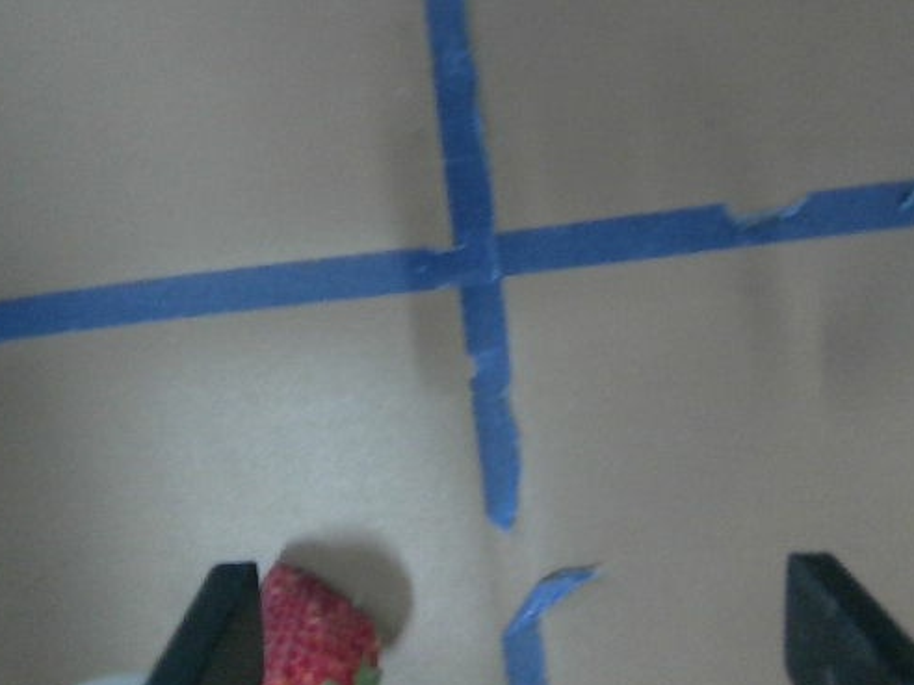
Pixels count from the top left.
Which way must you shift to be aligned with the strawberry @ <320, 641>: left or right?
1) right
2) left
2
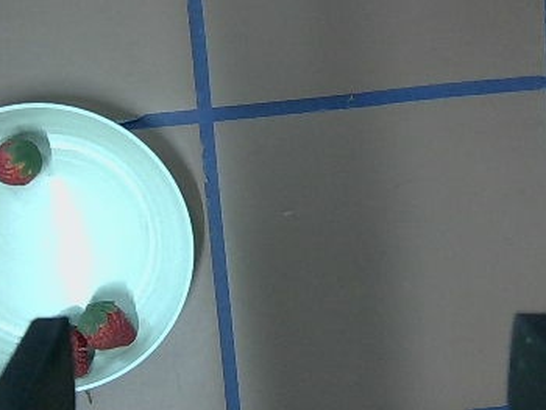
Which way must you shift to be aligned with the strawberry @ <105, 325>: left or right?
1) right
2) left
2
